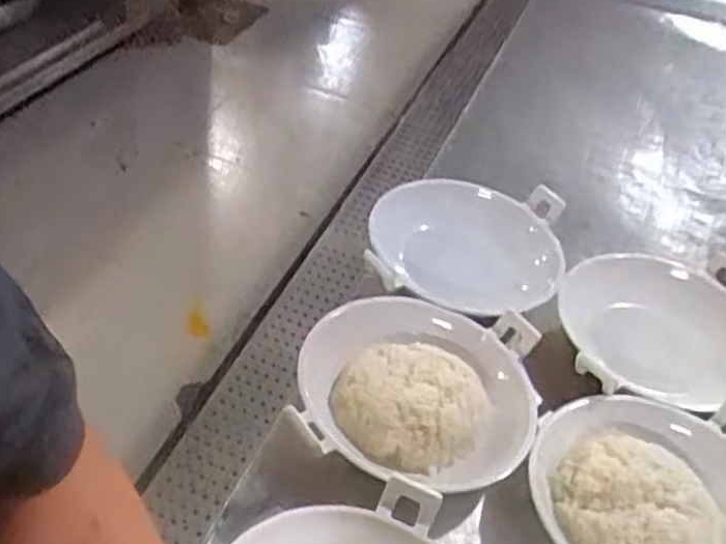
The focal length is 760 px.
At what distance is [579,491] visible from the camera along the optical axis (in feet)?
2.612

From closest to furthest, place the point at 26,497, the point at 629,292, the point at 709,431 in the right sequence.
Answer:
the point at 26,497 → the point at 709,431 → the point at 629,292

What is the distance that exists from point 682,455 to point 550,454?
15.2 cm

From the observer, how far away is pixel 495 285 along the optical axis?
1121mm

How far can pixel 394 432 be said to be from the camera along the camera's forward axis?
78.2 cm

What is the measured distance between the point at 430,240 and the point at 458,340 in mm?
279

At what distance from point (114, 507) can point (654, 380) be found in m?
0.880

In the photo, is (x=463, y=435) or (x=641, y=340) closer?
(x=463, y=435)

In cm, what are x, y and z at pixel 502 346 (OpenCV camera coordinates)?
(16.7, 9.0, 93.4)

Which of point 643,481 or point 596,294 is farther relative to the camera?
point 596,294

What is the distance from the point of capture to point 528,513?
2.659ft

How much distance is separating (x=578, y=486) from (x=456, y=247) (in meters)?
0.439

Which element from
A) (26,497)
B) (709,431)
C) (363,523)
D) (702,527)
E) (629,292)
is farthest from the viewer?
(629,292)

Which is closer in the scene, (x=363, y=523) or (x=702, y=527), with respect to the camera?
(x=363, y=523)

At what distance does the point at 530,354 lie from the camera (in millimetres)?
949

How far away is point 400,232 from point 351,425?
1.553ft

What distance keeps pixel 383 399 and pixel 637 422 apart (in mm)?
293

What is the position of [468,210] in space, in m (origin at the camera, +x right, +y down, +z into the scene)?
(0.153, -0.090, 1.134)

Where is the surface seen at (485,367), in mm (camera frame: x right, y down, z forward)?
(143, 112, 905)

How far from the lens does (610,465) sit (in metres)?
0.812

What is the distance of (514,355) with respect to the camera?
92.3 cm

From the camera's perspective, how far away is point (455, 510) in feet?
2.316

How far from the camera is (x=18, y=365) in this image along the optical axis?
36.7cm
